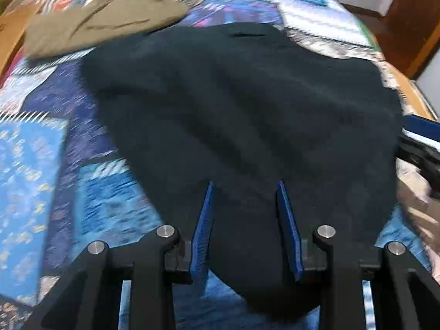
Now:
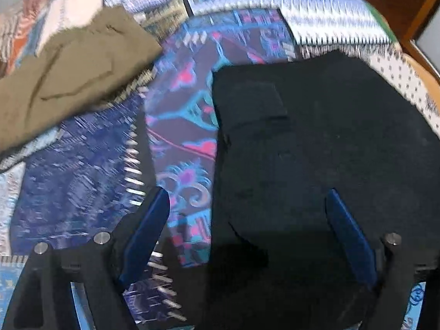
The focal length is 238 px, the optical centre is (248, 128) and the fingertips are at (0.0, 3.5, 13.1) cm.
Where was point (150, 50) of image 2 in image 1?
[180, 12]
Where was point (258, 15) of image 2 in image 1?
[261, 4]
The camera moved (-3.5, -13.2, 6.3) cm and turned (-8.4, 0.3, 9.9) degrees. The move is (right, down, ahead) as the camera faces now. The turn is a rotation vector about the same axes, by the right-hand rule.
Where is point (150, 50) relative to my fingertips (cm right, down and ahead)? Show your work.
In image 1: (180, 12)
Lens distortion: too large to triangulate
Depth ≈ 26.6 cm
Right of the camera ≈ -12.1 cm
Down from the camera ≈ -9.6 cm
From the fingertips = (right, down, depth) − fingertips = (-12.1, -9.6, 26.6) − (0.0, 3.5, 13.1) = (-12.1, -13.1, 13.5) cm
Between the fingers? no
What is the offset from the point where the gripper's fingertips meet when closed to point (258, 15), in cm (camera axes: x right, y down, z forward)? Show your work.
In image 1: (261, 4)
Lens distortion: too large to triangulate
Depth ≈ 29.6 cm
Right of the camera ≈ 1.4 cm
Down from the camera ≈ -15.3 cm
From the fingertips = (right, down, depth) − fingertips = (1.4, -15.3, 29.6) − (0.0, 3.5, 13.1) = (1.4, -18.8, 16.5) cm
Between the fingers? no
